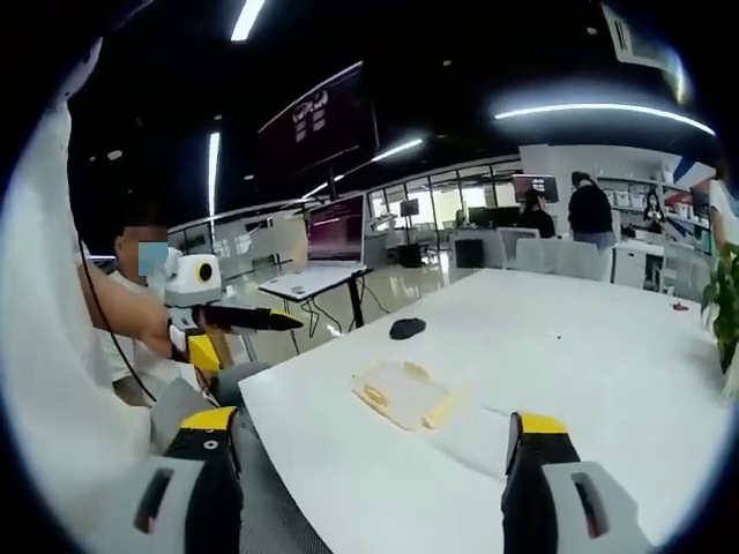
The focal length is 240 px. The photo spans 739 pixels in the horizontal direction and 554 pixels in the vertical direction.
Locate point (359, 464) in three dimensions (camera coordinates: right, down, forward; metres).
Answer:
(-0.015, 0.225, 0.267)

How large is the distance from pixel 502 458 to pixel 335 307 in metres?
3.14

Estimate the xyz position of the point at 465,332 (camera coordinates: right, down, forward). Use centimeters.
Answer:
(23.7, 9.5, 57.1)

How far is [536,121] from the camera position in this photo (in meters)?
2.79

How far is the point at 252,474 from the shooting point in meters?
0.23

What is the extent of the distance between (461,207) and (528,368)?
16.033 ft

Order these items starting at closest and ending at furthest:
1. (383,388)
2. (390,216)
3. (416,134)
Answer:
1. (383,388)
2. (416,134)
3. (390,216)

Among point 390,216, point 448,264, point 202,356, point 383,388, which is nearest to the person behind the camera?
point 202,356

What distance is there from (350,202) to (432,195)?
465.3 cm

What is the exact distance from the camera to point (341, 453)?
0.950 ft

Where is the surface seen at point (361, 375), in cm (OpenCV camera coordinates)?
(-1.8, 16.3, 47.4)

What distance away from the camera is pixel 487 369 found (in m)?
0.41

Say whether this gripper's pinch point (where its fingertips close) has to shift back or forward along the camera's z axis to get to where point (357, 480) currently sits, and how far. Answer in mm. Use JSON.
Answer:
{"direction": "forward", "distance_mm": 113}

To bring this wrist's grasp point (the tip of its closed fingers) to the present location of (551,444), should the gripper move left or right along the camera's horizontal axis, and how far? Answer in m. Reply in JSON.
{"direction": "right", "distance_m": 0.055}

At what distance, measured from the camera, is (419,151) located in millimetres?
4694

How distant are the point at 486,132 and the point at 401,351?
16.958 feet

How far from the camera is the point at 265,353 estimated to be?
2177 mm

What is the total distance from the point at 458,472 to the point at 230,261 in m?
5.42

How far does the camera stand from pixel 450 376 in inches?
16.53

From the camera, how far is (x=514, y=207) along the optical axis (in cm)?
389.4

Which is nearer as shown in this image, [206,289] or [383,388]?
[206,289]

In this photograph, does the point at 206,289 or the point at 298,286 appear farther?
the point at 298,286

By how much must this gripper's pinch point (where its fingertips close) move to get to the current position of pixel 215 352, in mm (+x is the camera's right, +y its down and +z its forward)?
(-152, -3, 56)

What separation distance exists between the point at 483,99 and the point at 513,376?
410.9 cm

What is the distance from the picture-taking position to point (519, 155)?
12.069 ft

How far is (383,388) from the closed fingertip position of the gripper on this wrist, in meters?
0.32

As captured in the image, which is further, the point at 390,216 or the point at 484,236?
the point at 390,216
